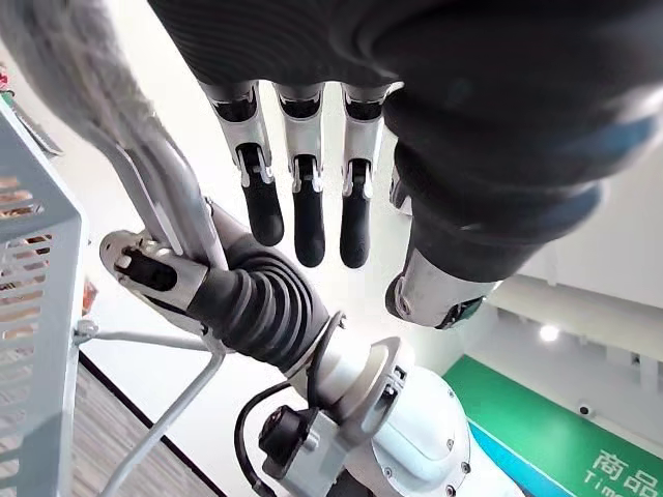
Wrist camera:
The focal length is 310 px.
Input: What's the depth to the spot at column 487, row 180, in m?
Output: It's 0.074 metres away.
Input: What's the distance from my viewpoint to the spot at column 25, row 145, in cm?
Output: About 23.6 centimetres.
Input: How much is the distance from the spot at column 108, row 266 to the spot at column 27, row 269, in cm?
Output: 15.7 centimetres
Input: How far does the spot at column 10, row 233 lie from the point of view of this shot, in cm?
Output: The spot at column 10, row 233 sits about 26.9 centimetres away.
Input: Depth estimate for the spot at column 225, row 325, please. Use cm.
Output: 17.7 centimetres, roughly.
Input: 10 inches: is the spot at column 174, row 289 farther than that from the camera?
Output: Nope.
